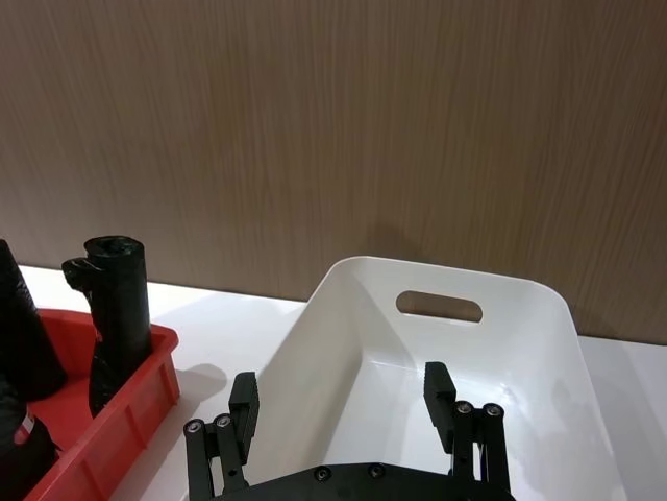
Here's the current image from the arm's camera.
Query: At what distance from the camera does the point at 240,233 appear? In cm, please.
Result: 49.7 centimetres
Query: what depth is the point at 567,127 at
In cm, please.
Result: 35.4 centimetres
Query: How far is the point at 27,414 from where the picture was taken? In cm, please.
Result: 25.2 centimetres
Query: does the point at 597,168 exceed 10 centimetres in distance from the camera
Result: Yes
